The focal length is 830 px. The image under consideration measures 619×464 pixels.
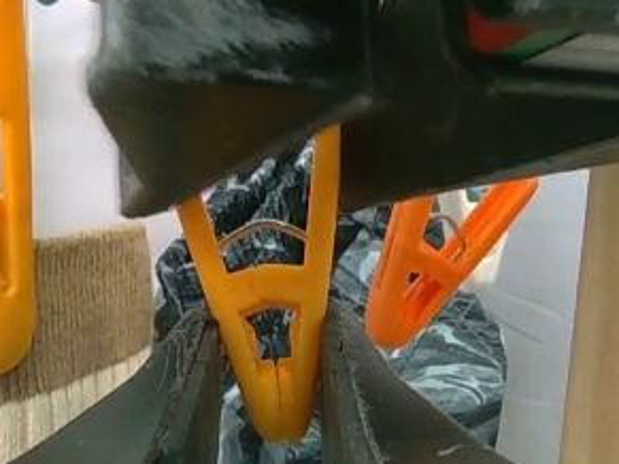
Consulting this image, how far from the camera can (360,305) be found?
333 millimetres

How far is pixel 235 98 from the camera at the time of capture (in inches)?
2.59

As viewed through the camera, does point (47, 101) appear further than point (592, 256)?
Yes

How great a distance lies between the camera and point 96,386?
0.497 feet

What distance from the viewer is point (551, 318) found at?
0.401 m

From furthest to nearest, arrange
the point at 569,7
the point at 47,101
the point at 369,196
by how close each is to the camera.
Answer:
the point at 47,101, the point at 369,196, the point at 569,7

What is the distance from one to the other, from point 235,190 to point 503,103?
250 millimetres

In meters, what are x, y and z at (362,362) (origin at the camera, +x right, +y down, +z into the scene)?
(0.007, 0.018, 0.116)

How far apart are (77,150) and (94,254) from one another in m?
0.440

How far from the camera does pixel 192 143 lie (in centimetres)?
8.1

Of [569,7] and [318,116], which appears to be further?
[318,116]

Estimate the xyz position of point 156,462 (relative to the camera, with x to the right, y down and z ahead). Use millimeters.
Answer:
(-15, 23, 81)

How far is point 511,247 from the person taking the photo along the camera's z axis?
0.409 metres

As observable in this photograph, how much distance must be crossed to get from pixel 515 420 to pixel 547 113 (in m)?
0.336

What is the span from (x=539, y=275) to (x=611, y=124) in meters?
0.319

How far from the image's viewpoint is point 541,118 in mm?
103

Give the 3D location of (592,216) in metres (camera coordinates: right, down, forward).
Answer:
(0.057, -0.003, 0.172)

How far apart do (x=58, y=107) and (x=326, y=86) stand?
0.541 m

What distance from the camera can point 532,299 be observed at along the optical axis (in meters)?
0.405

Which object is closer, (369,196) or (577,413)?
(369,196)

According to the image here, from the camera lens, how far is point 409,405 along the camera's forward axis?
0.099 m

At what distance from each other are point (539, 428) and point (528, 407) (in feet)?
0.037

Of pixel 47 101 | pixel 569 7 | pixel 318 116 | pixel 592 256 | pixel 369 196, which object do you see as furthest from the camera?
pixel 47 101
